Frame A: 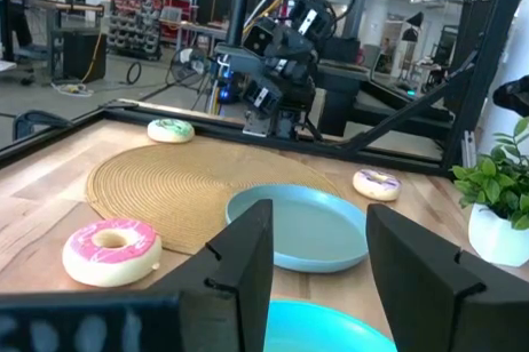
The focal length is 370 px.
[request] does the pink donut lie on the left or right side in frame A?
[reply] left
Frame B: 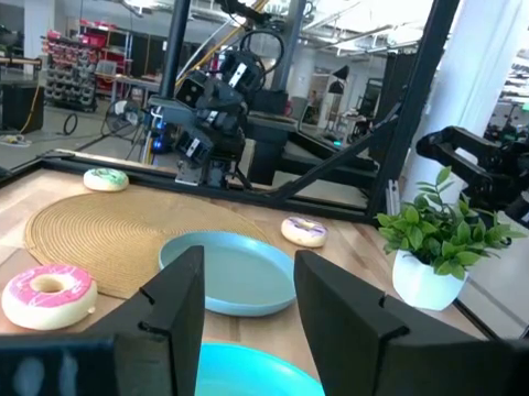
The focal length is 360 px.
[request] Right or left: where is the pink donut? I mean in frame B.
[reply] left
